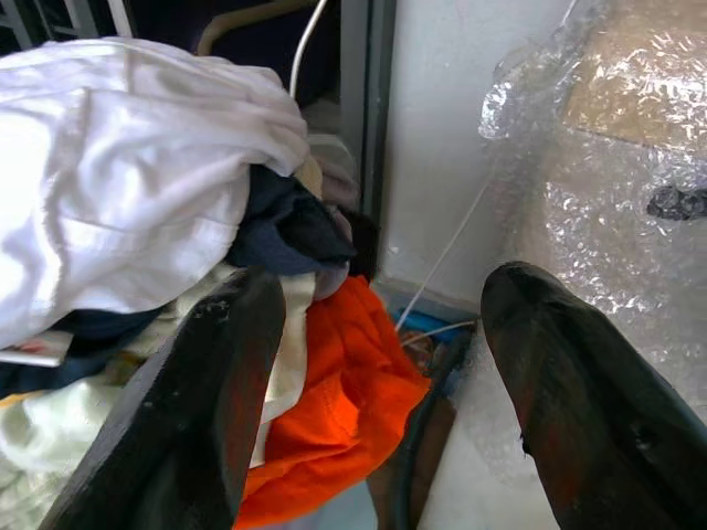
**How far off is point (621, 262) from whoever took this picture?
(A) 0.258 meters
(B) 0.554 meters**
(A) 0.258 meters

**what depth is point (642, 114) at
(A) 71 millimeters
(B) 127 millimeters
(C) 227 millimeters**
(C) 227 millimeters

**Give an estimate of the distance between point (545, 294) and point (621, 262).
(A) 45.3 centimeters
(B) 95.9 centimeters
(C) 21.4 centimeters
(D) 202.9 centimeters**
(C) 21.4 centimeters

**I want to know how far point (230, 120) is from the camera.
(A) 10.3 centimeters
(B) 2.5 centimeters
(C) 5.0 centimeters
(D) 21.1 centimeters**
(D) 21.1 centimeters

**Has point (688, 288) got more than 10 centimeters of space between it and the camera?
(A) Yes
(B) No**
(A) Yes

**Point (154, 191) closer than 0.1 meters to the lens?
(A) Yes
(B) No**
(B) No

